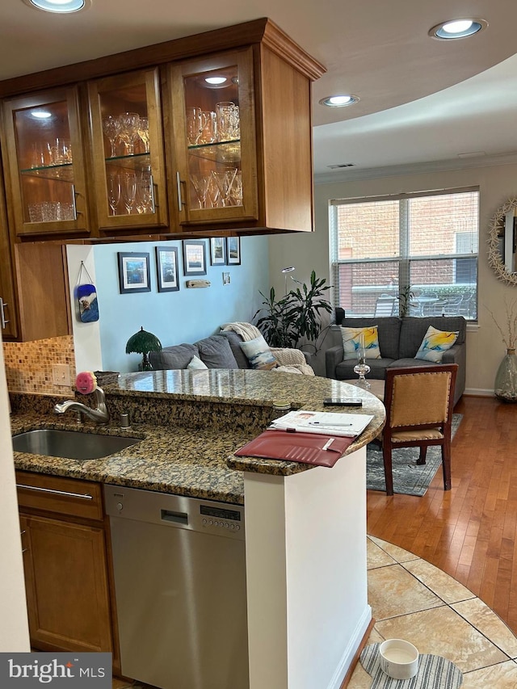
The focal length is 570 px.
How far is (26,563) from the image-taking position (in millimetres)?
2328

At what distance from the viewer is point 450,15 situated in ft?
6.24

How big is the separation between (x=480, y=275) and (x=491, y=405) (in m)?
1.52

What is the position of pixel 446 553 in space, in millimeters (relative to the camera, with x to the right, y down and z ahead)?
(1057, 1177, 3215)

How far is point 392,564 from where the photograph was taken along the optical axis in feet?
10.2

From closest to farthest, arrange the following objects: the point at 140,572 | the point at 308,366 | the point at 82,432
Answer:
the point at 140,572
the point at 82,432
the point at 308,366

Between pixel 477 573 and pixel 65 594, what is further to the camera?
pixel 477 573

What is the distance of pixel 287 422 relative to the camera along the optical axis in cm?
208

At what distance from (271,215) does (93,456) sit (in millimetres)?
1445

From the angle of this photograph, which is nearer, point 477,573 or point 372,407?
point 372,407

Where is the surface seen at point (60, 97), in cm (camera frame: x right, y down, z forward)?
(-80, -101, 233)

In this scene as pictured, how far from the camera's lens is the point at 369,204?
7215mm

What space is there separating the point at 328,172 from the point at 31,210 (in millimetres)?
5130

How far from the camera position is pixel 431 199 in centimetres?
686

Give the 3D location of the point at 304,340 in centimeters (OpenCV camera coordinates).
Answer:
(61, -5, 758)

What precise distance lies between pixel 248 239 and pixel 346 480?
544cm

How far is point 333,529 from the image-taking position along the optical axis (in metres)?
2.10

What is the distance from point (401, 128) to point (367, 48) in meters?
2.94

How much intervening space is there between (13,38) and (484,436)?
481cm

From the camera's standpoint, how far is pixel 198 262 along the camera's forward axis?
19.3ft

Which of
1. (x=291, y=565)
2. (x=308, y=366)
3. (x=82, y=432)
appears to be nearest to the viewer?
(x=291, y=565)

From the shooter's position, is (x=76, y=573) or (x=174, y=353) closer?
(x=76, y=573)

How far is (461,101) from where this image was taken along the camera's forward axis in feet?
13.3
